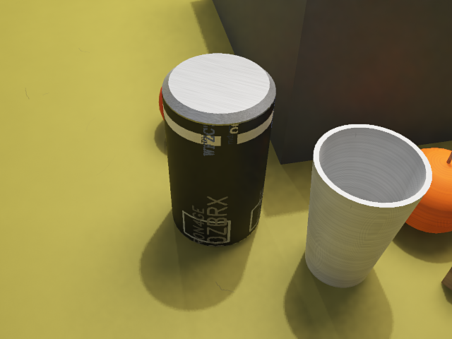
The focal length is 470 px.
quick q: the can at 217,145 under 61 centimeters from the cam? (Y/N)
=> Y
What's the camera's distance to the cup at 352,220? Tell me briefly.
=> Roughly 26 centimeters from the viewpoint.
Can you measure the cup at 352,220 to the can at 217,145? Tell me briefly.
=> ~8 centimeters
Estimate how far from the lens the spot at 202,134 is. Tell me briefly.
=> 26 centimeters, roughly.
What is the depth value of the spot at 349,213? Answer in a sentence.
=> The depth is 25 centimeters.
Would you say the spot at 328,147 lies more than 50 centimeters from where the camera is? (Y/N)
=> N
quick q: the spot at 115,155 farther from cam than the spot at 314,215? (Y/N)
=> Y
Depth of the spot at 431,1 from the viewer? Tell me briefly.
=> About 31 centimeters.
